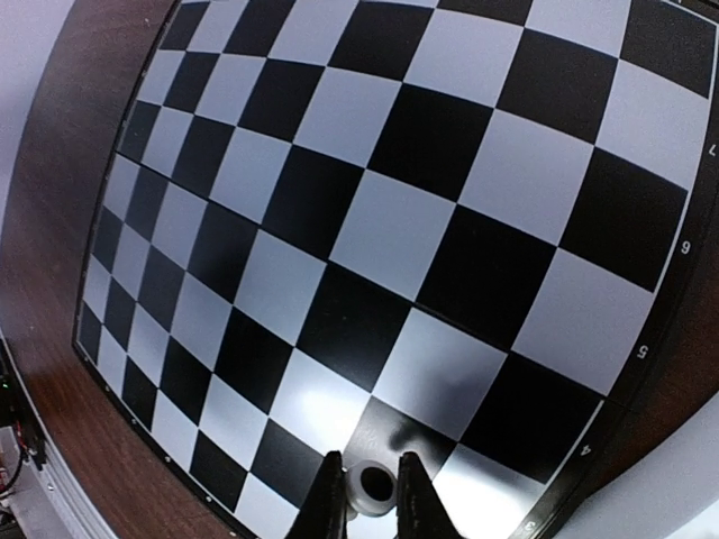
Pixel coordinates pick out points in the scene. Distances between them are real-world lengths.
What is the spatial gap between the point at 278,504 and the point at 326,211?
0.387ft

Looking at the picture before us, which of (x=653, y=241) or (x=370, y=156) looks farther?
(x=370, y=156)

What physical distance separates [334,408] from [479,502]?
0.058 m

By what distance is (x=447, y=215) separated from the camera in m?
0.109

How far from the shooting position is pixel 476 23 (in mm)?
104

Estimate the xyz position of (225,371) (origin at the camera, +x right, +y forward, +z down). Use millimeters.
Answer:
(-56, 142, 42)

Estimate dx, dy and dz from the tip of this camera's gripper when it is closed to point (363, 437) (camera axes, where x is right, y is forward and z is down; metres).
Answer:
(-0.002, 0.026, 0.002)

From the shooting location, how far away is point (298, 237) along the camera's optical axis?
129 millimetres

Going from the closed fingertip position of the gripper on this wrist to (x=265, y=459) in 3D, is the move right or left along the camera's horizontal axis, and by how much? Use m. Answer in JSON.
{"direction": "left", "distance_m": 0.041}

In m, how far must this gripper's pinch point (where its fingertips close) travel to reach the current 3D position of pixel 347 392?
0.032

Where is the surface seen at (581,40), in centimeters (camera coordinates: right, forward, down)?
(6.7, 9.1, -7.0)

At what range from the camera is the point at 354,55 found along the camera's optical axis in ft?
0.399

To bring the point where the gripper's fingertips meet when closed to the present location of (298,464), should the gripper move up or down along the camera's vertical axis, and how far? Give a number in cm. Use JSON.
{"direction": "down", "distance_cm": 1.9}

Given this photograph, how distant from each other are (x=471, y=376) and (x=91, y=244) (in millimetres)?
222

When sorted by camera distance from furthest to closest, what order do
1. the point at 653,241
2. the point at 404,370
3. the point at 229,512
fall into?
the point at 229,512
the point at 404,370
the point at 653,241

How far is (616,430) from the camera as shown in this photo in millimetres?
87

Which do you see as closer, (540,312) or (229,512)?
(540,312)

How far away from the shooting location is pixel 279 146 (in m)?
0.133

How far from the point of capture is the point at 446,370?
0.108 m

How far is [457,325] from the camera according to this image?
4.21 inches

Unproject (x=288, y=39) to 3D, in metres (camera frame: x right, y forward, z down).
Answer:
(-0.031, 0.134, -0.092)

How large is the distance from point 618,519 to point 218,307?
0.518ft

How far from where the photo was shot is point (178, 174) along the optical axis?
0.514 feet

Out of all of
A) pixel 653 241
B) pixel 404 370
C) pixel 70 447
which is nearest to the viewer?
pixel 653 241

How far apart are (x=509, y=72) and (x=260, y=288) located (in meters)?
0.111

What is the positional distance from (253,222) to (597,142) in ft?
0.388

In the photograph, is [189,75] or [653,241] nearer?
[653,241]
